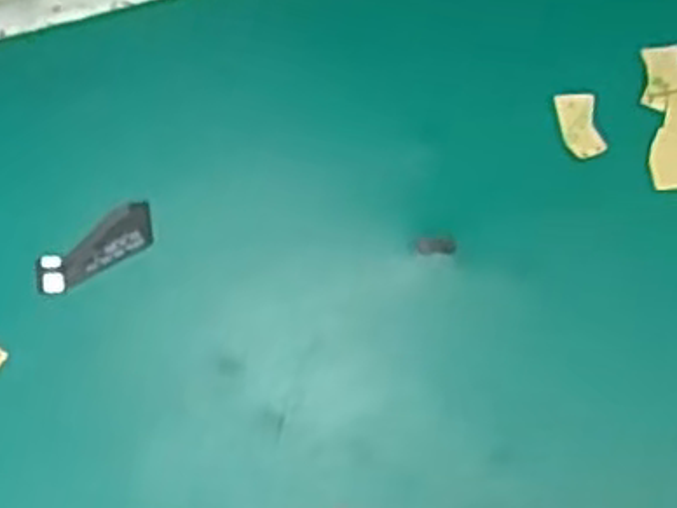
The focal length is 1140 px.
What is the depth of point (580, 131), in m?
0.329
